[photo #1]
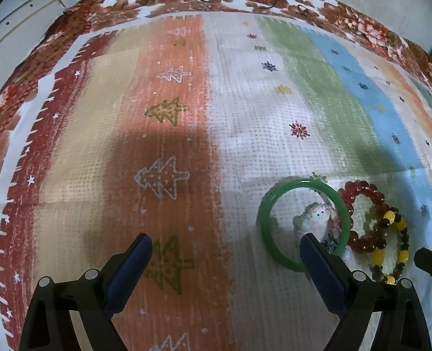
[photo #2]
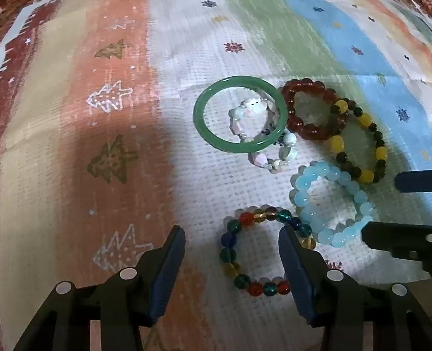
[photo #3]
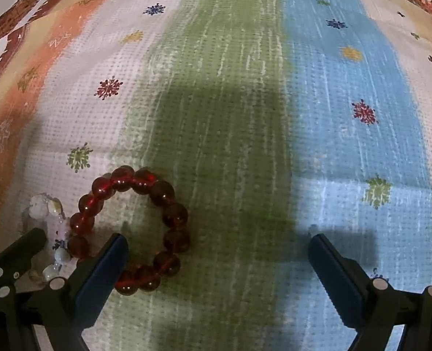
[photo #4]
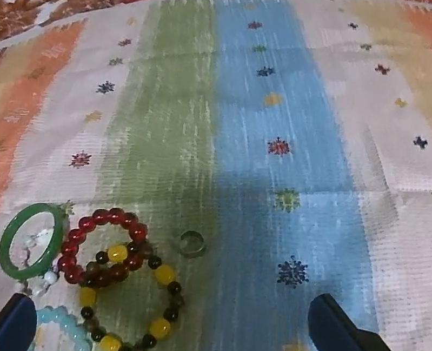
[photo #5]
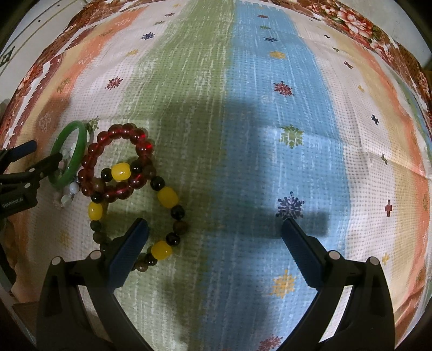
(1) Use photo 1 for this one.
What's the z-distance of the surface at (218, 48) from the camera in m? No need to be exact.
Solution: 0.24 m.
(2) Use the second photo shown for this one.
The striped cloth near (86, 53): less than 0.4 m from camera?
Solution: Yes.
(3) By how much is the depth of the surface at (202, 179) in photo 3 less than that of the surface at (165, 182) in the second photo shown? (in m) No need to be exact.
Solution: 0.04 m.
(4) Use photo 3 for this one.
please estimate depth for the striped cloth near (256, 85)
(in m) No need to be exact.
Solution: 0.14 m.
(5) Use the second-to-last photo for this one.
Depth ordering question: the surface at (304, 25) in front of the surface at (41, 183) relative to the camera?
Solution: No.
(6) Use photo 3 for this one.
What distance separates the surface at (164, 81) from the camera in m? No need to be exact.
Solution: 0.15 m.
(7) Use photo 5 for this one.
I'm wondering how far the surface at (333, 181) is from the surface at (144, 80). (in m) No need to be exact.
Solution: 0.21 m.
